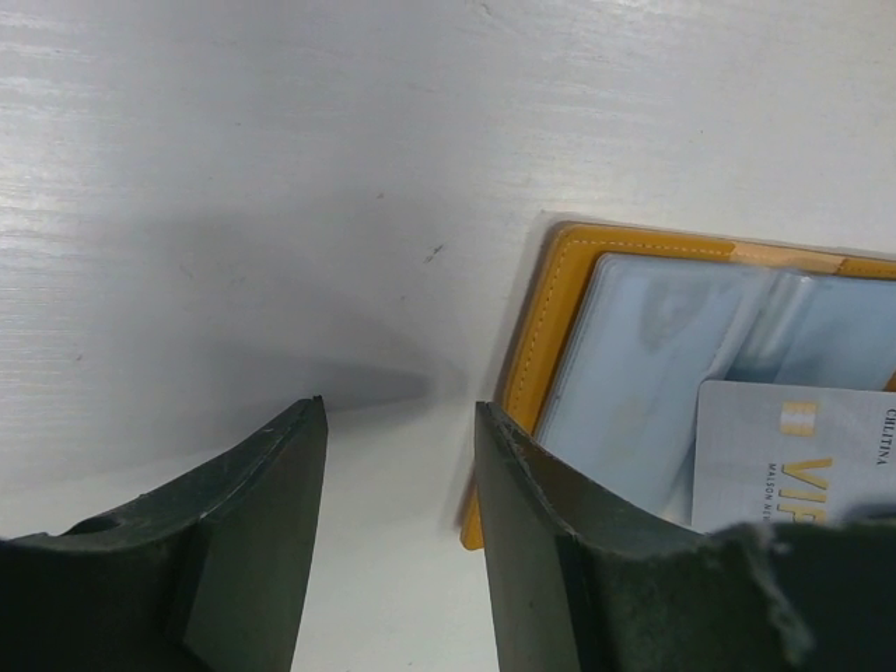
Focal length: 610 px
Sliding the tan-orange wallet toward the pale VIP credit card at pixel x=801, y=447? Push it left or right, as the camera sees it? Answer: right
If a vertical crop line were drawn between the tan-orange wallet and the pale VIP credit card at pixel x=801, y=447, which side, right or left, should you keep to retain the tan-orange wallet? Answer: left
